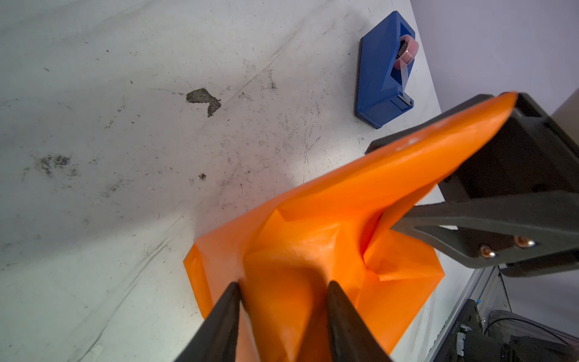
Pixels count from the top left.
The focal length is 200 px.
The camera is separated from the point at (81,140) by 154 mm.
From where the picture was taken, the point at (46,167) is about 142 mm away.
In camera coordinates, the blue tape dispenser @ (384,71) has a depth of 302 mm.
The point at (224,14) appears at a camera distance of 232 mm.
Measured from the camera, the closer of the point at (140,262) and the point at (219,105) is the point at (140,262).
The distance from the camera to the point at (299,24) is 294 mm.
